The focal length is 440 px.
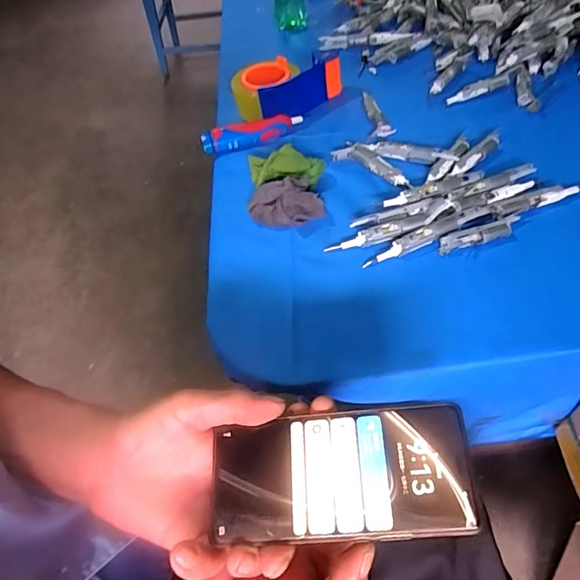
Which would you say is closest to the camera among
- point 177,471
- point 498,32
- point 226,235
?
point 177,471

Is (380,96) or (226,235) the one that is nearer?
(226,235)

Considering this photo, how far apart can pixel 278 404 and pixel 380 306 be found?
0.197 metres

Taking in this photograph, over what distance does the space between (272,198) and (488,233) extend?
0.248 m

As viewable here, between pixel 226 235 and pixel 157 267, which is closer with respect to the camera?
pixel 226 235

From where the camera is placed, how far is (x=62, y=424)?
32.1 cm

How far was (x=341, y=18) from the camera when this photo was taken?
85.2cm

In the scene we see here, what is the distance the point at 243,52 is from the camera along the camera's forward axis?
0.869m

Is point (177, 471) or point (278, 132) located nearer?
point (177, 471)

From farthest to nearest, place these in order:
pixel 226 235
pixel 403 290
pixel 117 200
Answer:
pixel 117 200 → pixel 226 235 → pixel 403 290

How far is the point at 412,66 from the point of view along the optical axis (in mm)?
728

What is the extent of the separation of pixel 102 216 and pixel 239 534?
1.486 meters

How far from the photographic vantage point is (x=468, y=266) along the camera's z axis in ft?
1.550

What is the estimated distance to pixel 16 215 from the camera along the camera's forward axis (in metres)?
1.672

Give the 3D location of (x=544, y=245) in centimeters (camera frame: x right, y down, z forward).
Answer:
(29.2, -5.1, 49.2)

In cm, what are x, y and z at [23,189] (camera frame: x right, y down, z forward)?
(-98.2, -37.4, 171.3)

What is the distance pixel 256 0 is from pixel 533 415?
0.982 m

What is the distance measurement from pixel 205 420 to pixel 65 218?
1.503m

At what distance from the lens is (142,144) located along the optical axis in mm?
1826

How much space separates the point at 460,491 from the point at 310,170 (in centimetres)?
40.7

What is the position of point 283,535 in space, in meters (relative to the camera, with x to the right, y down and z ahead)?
(-0.003, 0.149, 0.269)

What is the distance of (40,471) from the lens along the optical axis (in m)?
0.314

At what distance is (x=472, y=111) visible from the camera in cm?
63.3
